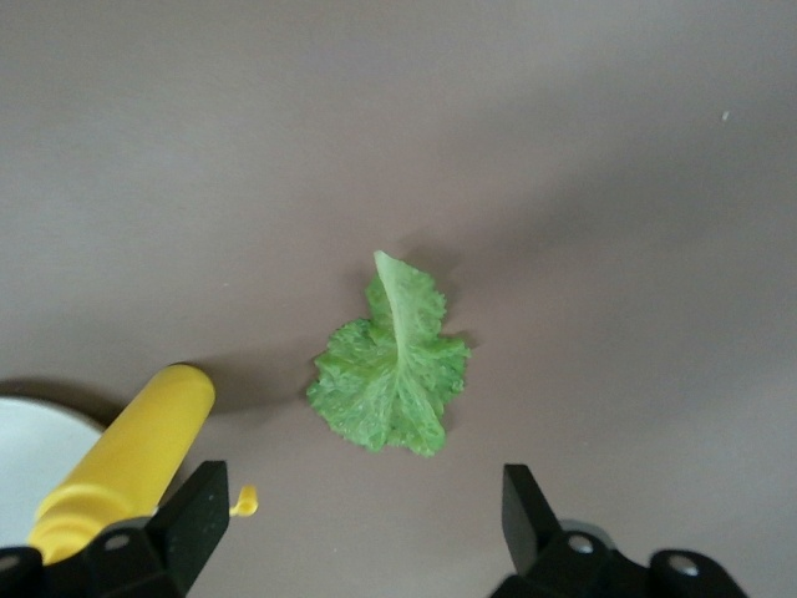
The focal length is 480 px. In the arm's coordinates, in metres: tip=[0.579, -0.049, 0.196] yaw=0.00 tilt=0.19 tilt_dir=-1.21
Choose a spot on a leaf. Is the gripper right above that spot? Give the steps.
Leaf: at (391, 374)
Where the gripper would land: (364, 303)
Offset right in the image ≈ 0.018 m
Offset up in the image ≈ -0.049 m
Image right, in the arm's axes = (cos(yaw), sin(yaw)) = (cos(0.00), sin(0.00)) = (1.000, 0.000)
Image up, in the arm's axes = (-sin(yaw), cos(yaw)) = (0.000, 1.000)
Move = offset right × image right + offset up × image up = 0.018 × (1.000, 0.000) + (-0.049) × (0.000, 1.000) = (0.018, -0.049) m
Goal = tip + move = (0.579, -0.049) + (0.018, -0.049) = (0.597, -0.098) m
Length of the move = √(0.018² + (-0.049)²) = 0.052 m
Lined up (within 0.02 m)? 0.052 ≥ 0.02, so no
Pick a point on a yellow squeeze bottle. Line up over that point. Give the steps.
Yellow squeeze bottle: at (120, 480)
Where the gripper would land: (364, 303)
Offset right in the image ≈ -0.124 m
Offset up in the image ≈ -0.048 m
Image right, in the arm's axes = (cos(yaw), sin(yaw)) = (cos(0.00), sin(0.00)) = (1.000, 0.000)
Image up, in the arm's axes = (-sin(yaw), cos(yaw)) = (0.000, 1.000)
Move = offset right × image right + offset up × image up = -0.124 × (1.000, 0.000) + (-0.048) × (0.000, 1.000) = (-0.124, -0.048) m
Goal = tip + move = (0.579, -0.049) + (-0.124, -0.048) = (0.455, -0.097) m
Length of the move = √((-0.124)² + (-0.048)²) = 0.133 m
Lined up before moving (within 0.02 m)? 0.133 ≥ 0.02, so no
